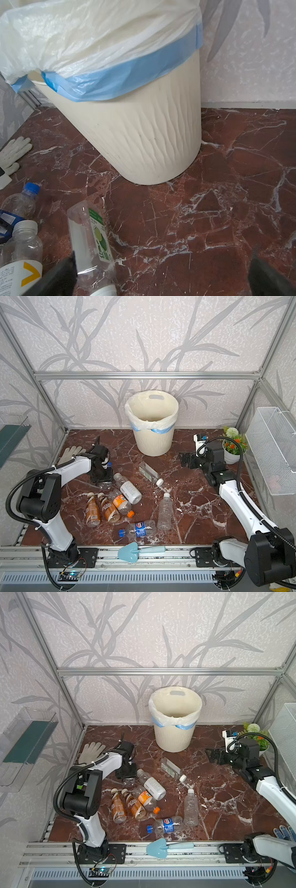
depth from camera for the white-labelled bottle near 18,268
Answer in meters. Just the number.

0.294

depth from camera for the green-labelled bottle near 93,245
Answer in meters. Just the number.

0.282

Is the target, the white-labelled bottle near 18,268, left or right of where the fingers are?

left

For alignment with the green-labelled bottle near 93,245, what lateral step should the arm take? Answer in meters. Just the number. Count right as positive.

-0.101

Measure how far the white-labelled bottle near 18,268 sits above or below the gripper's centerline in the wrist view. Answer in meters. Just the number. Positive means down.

0.188

